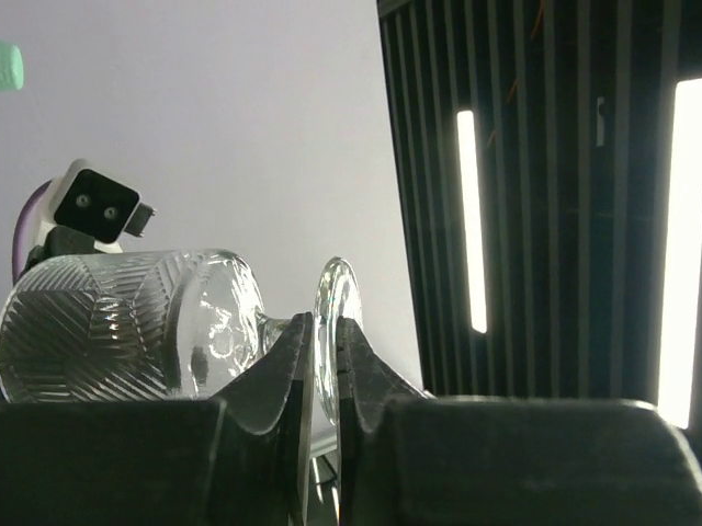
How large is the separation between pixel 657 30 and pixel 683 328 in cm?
97.7

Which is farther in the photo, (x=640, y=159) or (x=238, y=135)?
(x=640, y=159)

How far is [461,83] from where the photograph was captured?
2.316 metres

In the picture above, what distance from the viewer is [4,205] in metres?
0.628

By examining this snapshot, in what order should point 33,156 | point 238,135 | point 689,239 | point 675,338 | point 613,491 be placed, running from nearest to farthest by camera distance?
point 613,491 → point 33,156 → point 238,135 → point 689,239 → point 675,338

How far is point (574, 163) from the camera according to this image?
76.44 inches

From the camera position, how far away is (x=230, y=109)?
2.428ft

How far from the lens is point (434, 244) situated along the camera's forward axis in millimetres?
2865

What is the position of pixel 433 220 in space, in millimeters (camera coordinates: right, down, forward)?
(483, -249, 2818)

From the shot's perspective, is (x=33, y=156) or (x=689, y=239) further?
(x=689, y=239)

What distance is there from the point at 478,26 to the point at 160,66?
1.839m

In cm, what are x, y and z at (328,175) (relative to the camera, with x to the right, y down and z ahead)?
(-4.1, -15.3, 83.3)

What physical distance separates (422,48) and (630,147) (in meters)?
1.261

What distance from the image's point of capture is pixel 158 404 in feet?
0.108

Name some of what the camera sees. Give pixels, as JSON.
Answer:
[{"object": "bowl", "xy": [116, 323]}]

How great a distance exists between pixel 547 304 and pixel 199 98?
1.942 metres

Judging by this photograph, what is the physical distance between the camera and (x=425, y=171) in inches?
108.76

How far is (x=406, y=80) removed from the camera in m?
2.695
